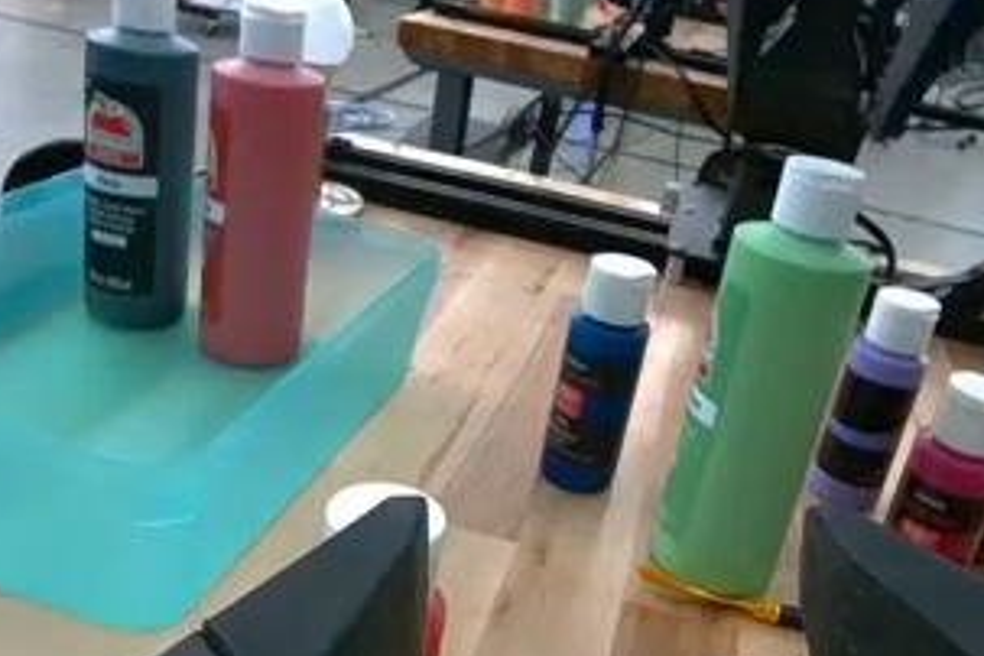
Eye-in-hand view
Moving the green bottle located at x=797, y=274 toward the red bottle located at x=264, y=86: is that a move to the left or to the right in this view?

left

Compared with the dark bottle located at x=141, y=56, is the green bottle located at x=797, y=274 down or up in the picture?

down

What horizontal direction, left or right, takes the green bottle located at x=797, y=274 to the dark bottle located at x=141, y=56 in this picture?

left

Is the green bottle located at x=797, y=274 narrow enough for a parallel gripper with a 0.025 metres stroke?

no

